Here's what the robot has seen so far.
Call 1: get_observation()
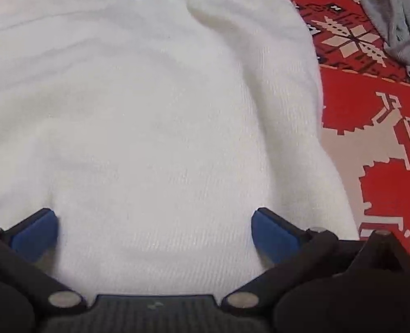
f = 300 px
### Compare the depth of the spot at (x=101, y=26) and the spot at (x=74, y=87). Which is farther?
the spot at (x=101, y=26)

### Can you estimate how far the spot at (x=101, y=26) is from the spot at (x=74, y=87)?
about 87 mm

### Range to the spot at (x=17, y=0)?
about 272 mm

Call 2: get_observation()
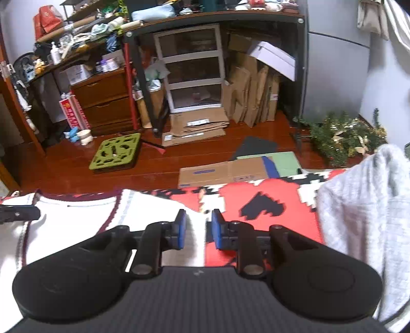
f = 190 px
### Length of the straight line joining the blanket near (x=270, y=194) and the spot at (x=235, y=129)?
about 1029 mm

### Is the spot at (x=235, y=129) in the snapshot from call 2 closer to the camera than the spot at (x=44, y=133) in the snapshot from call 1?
no

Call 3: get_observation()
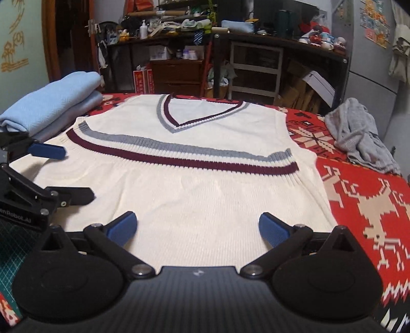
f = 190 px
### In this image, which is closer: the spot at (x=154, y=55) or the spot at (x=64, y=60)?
the spot at (x=154, y=55)

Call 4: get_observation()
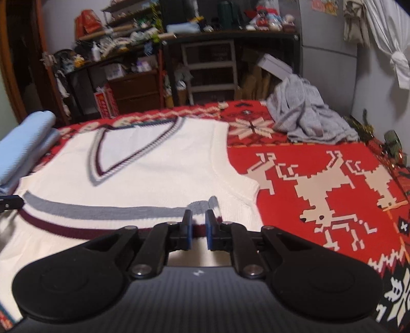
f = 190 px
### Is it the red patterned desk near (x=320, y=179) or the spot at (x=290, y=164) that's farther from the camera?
the spot at (x=290, y=164)

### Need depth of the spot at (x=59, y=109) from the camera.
about 1483 mm

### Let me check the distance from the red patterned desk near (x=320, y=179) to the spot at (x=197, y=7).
about 1768 mm

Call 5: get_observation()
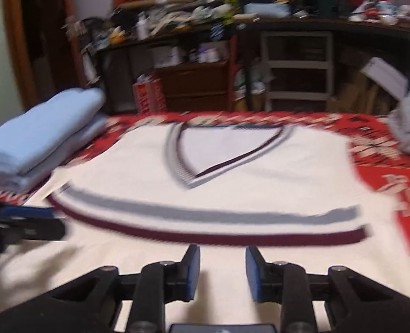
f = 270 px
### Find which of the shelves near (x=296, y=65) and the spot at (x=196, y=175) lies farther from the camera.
the shelves near (x=296, y=65)

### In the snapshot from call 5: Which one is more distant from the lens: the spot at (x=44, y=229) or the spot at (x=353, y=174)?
the spot at (x=353, y=174)

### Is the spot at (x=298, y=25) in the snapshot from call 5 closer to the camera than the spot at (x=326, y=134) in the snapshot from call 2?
no

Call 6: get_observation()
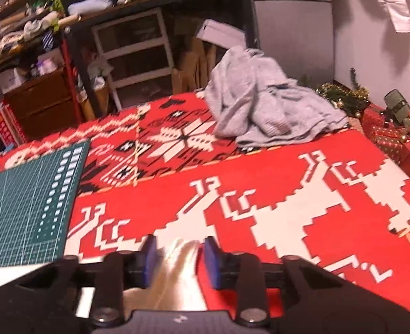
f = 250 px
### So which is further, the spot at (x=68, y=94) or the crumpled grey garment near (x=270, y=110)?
the spot at (x=68, y=94)

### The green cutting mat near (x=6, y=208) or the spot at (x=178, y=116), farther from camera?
the spot at (x=178, y=116)

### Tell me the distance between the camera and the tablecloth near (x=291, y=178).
about 221 mm

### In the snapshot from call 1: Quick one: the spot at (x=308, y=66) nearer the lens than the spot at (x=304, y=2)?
yes

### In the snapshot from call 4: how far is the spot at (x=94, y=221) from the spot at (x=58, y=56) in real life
about 2284 mm

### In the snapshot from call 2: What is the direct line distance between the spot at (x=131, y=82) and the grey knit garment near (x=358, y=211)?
about 1231 mm

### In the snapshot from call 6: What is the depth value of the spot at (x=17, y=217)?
about 231 mm

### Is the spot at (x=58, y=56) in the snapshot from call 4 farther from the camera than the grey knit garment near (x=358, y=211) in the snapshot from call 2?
yes

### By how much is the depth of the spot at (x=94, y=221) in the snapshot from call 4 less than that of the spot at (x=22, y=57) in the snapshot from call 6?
1022 mm

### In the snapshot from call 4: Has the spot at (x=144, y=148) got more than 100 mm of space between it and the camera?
yes

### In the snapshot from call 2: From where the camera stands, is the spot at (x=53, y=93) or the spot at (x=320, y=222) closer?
the spot at (x=320, y=222)

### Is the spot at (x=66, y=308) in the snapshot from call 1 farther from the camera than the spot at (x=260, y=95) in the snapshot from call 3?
no

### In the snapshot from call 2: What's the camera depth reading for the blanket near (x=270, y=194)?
about 172 mm

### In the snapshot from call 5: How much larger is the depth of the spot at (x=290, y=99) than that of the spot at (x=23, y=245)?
about 1441 mm

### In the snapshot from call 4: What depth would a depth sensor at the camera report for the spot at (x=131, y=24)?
about 1327 mm

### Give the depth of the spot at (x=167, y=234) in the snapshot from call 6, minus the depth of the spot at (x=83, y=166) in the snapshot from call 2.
-952 mm

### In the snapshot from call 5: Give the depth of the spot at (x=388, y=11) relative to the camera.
about 970 mm

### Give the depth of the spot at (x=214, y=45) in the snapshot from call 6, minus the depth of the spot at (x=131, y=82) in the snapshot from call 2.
182 mm

